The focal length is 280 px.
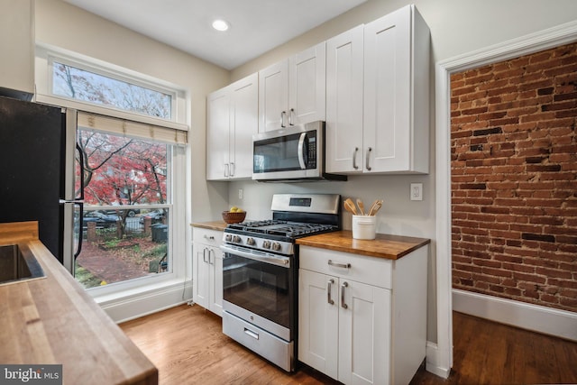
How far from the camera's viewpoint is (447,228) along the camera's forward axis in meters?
1.85

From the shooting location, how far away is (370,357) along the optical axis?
1530mm

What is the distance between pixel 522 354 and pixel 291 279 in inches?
71.0

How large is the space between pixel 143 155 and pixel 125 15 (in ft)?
3.96

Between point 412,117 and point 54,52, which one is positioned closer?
point 412,117

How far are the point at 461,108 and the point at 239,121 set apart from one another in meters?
2.20

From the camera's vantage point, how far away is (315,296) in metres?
1.76

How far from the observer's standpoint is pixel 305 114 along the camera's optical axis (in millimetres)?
2213

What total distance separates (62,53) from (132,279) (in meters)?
2.07

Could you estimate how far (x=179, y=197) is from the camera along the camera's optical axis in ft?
10.3

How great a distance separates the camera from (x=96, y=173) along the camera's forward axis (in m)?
2.55

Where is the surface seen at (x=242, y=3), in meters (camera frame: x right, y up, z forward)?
(-0.36, 1.48, 2.22)

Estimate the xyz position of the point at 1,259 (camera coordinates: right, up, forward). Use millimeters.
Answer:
(-1330, -309, 1318)

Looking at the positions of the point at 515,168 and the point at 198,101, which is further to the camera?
the point at 198,101

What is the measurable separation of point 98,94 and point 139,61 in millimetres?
471

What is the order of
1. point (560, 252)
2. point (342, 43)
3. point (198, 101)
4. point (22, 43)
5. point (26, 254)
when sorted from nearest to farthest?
1. point (26, 254)
2. point (22, 43)
3. point (342, 43)
4. point (560, 252)
5. point (198, 101)

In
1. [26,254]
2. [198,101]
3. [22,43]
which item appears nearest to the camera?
[26,254]

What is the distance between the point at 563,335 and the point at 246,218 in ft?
9.65

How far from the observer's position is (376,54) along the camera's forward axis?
1.83 meters

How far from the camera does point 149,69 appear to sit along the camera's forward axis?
2.73 m

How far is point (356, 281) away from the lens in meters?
1.58

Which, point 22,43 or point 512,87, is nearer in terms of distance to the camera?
point 22,43

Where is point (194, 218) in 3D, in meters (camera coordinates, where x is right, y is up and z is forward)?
(-1.02, -0.28, 3.09)
